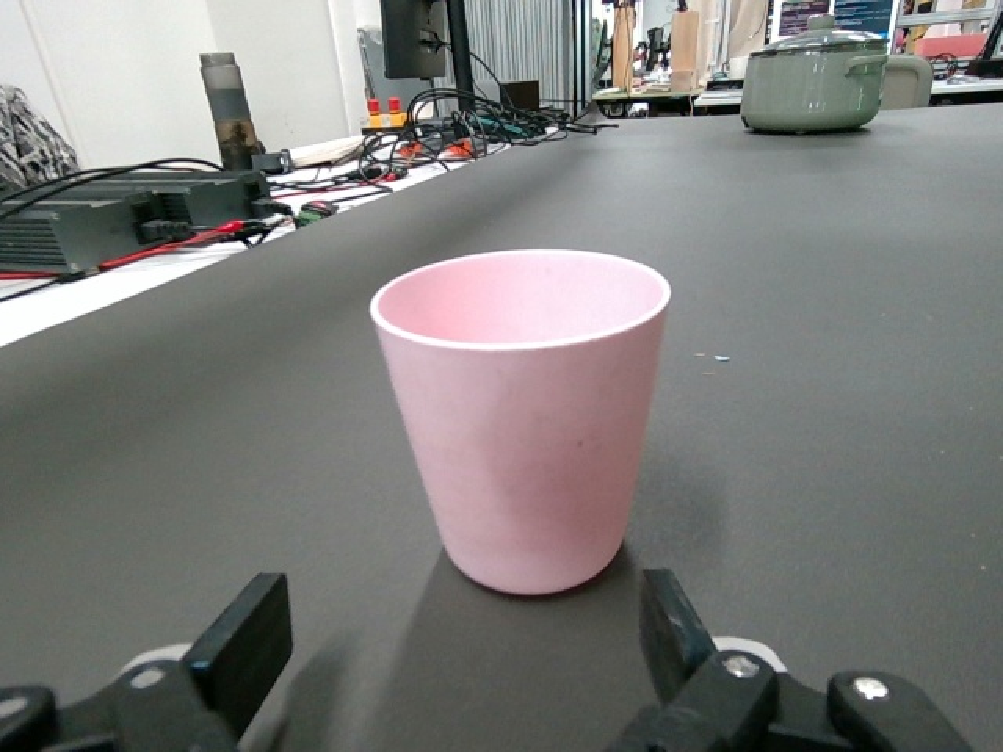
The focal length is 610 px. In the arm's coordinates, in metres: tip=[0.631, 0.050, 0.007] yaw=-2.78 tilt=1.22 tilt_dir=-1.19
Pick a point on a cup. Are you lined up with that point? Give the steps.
Cup: pixel (521, 353)
Going straight down, the gripper lands at: (468, 612)
Offset right in the picture ~ 0.021 m
Offset up in the picture ~ -0.007 m (measured in the arm's xy plane; from this camera angle, the point appears above the landing spot)
Picture right, in the arm's axes = (cos(yaw), sin(yaw)) = (cos(-2.78), sin(-2.78)) = (-0.935, -0.354)
Picture up, in the arm's axes = (-sin(yaw), cos(yaw)) = (0.354, -0.935)
Move = offset right * picture right + offset up * picture up = 0.021 * (-0.935, -0.354) + (-0.007) * (0.354, -0.935) = (-0.022, -0.001) m
Goal = tip + move = (0.631, 0.050) + (-0.022, -0.001) = (0.609, 0.049) m
Distance to move = sqrt((-0.022)**2 + (-0.001)**2) = 0.022 m
Lined up (within 0.02 m)? 0.022 >= 0.02, so no
